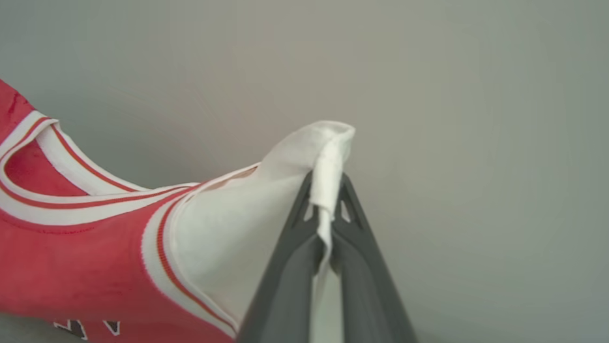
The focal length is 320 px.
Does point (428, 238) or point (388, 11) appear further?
point (428, 238)

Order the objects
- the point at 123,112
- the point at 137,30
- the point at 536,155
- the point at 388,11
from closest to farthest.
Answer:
the point at 388,11
the point at 536,155
the point at 137,30
the point at 123,112

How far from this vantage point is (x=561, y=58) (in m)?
0.236

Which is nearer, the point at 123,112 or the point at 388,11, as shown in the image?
the point at 388,11

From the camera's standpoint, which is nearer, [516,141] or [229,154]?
[516,141]

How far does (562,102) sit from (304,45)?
0.751ft

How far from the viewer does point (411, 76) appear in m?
0.280

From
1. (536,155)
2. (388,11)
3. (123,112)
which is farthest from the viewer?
(123,112)

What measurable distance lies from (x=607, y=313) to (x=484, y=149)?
276 millimetres

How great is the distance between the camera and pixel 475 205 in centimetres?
33.5

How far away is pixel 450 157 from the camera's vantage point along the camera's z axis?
0.313 m

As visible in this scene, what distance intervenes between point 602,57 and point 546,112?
0.183 ft

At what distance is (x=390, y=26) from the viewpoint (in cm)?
26.1

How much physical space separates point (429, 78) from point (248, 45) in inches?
6.96

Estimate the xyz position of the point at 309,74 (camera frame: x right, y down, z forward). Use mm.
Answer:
(5, -96, 309)

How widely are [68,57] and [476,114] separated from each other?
484mm

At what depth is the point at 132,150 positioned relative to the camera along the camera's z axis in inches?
18.28

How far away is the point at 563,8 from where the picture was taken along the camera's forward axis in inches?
8.53

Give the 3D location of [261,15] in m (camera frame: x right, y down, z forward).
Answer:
(-0.040, -0.146, 0.291)

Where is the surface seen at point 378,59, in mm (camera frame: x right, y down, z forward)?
(67, -101, 280)

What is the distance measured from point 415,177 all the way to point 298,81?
0.518 feet

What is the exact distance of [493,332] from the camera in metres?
0.440

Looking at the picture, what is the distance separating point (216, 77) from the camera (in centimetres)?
34.6
